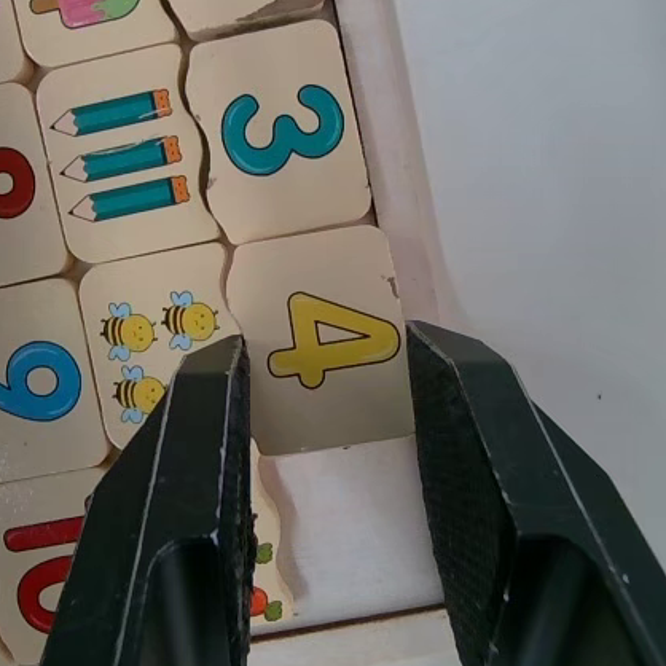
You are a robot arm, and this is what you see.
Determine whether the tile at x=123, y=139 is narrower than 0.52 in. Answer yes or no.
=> No
